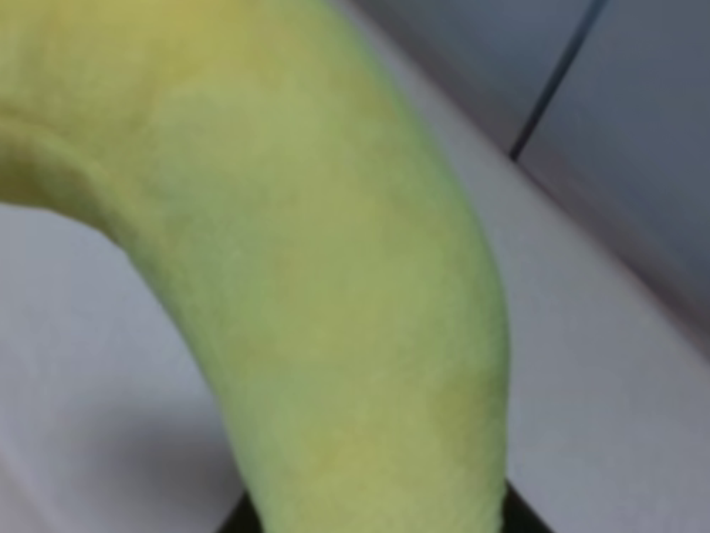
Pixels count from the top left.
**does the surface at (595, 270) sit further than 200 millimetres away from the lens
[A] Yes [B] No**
A

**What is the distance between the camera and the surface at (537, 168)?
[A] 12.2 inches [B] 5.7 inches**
A

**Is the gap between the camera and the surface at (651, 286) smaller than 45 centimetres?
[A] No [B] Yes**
B

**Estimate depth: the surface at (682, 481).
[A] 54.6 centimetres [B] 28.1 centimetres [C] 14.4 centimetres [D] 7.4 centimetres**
B

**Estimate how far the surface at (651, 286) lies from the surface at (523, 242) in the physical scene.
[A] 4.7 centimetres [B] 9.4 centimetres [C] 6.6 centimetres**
A

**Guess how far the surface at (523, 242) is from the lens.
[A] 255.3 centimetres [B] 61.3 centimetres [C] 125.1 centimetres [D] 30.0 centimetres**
D

